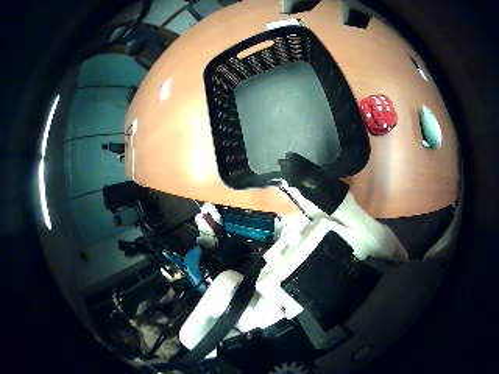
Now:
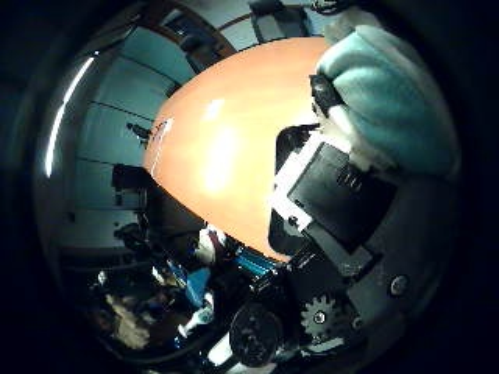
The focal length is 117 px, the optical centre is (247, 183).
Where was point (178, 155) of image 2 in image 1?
[147, 147]
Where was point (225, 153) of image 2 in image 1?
[180, 121]
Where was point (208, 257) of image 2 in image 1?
[210, 241]
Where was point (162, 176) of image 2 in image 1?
[145, 177]
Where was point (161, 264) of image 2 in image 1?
[163, 260]
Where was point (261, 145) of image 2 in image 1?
hidden
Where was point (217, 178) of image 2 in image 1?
[179, 148]
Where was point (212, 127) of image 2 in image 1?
[167, 105]
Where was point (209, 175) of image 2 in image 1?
[173, 149]
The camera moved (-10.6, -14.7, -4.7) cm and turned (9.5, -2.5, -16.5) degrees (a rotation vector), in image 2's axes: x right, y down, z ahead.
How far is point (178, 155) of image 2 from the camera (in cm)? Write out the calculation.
Same point in image 1: (147, 147)
Lens distortion: too large to triangulate
Estimated depth ≈ 89.2 cm
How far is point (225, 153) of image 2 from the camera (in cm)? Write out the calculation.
Same point in image 1: (180, 121)
Lens distortion: too large to triangulate
Estimated depth ≈ 61.2 cm
